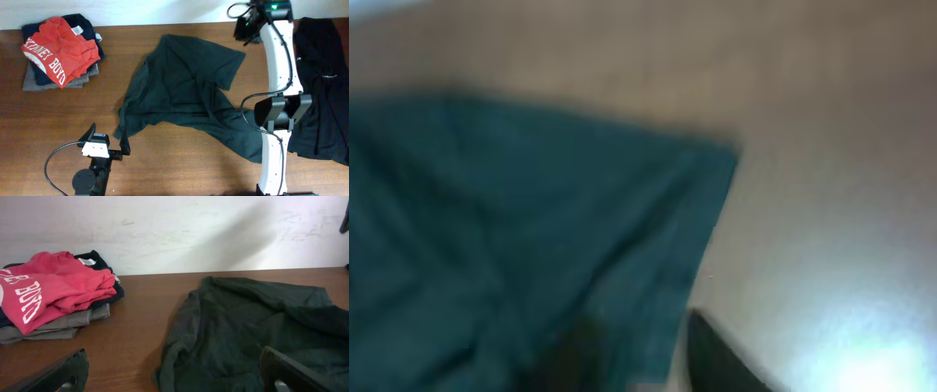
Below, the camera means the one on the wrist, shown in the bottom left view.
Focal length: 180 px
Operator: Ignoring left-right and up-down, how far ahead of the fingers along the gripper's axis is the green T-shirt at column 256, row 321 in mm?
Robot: Approx. 263 millimetres.
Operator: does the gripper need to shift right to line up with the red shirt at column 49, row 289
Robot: no
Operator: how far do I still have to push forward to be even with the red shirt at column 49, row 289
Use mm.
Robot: Approximately 241 millimetres.
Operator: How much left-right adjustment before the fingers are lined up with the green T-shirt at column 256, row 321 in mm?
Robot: Best guess: 185 millimetres to the right.
